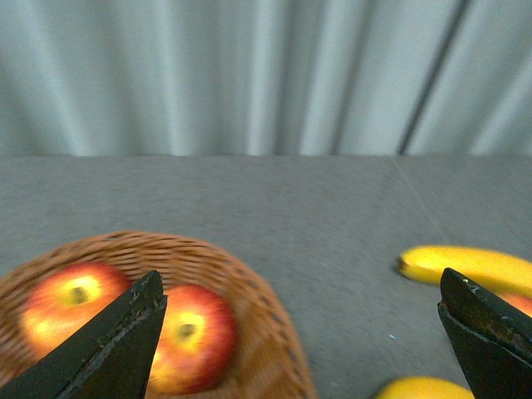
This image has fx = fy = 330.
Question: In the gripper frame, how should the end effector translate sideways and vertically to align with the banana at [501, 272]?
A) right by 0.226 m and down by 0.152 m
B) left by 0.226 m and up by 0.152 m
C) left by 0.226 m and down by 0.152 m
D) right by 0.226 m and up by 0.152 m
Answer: A

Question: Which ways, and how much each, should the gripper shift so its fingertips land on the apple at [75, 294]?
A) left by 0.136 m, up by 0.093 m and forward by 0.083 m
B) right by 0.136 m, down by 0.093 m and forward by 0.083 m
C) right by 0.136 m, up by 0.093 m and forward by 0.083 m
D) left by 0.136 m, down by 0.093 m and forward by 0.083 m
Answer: D

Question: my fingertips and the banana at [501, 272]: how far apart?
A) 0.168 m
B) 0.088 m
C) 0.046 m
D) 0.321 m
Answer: D

